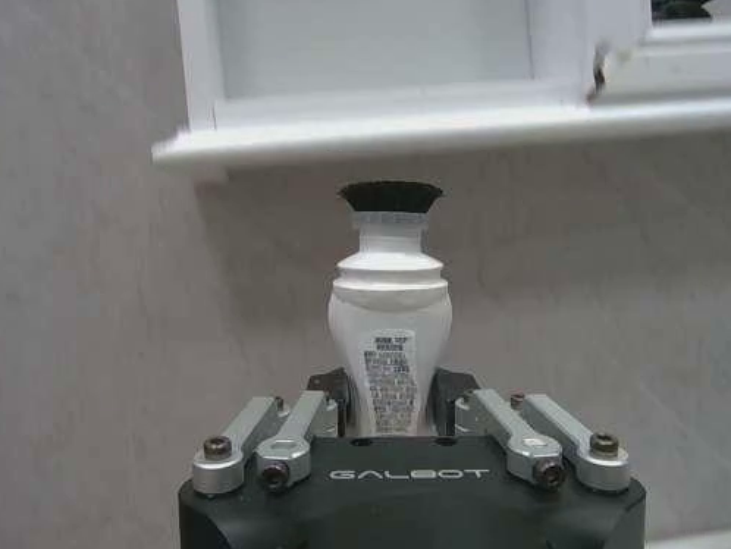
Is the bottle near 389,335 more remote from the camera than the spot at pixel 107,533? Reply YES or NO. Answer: NO.
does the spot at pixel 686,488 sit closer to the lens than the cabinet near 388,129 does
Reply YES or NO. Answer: NO.
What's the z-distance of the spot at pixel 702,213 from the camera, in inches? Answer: 20.5 inches from the camera.
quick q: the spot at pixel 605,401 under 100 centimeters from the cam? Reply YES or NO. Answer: YES.
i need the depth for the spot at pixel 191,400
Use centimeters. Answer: 48.3 centimeters, roughly.
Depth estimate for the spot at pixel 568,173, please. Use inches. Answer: Close to 19.8 inches.
